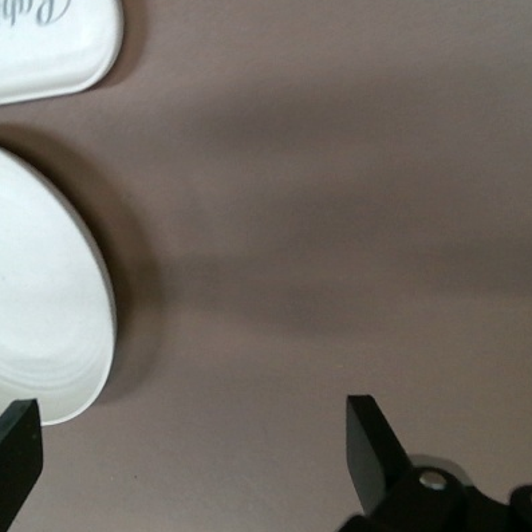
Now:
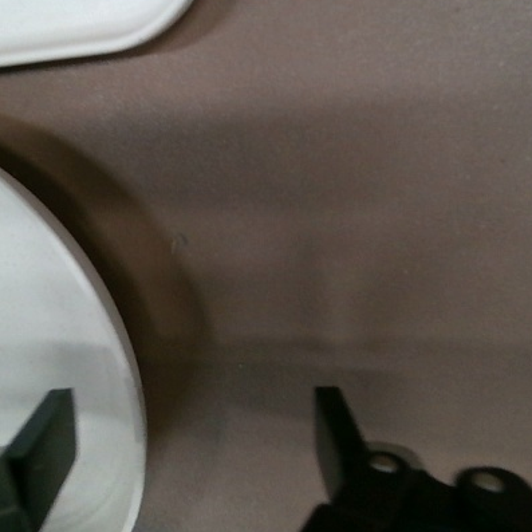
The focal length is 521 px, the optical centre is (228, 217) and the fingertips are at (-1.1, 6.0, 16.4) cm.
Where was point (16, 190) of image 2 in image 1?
[33, 174]
